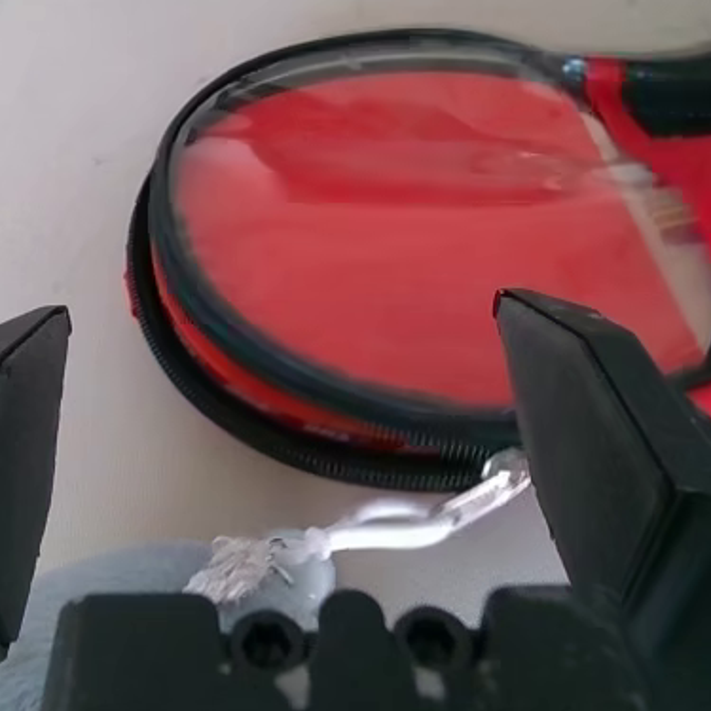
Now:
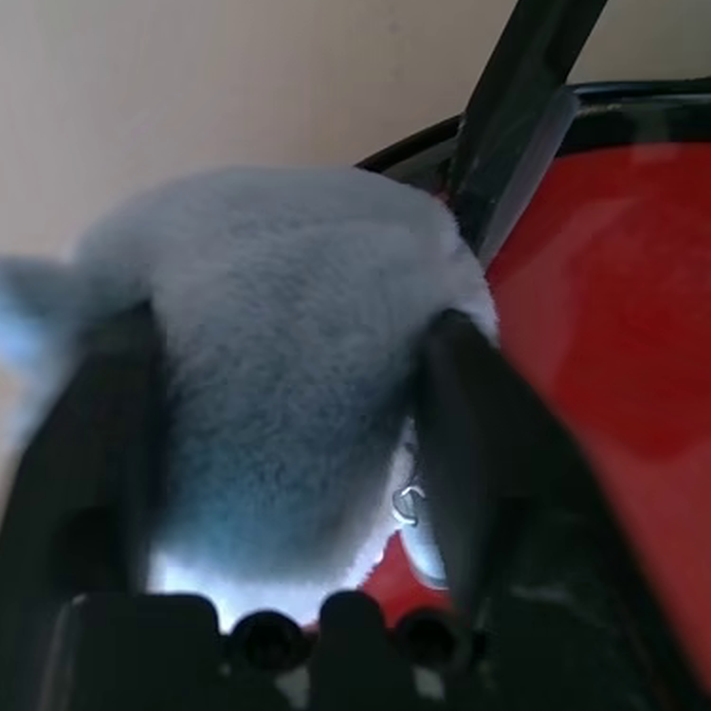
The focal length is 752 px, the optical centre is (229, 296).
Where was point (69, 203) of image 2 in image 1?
[121, 49]
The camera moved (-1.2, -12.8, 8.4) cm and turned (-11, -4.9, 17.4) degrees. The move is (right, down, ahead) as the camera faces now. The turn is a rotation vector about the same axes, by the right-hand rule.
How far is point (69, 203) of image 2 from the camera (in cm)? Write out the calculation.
Match in image 1: (121, 49)
Lens distortion: small
Without the rotation = (121, 49) rotated by (11, 4.9, -17.4) degrees = (83, -78)
Shift in y = -78 - 203 = -281 px
Pixels from centre = -78 - 296 = -374 px
Depth = (focal length · move down - pixels from centre · move ahead) / shift = (752 · (-12.8) - (-374) · 8.4) / (-281) = (-9625.6 - (-3141.6)) / (-281) = -6484 / (-281) = 23.1 cm
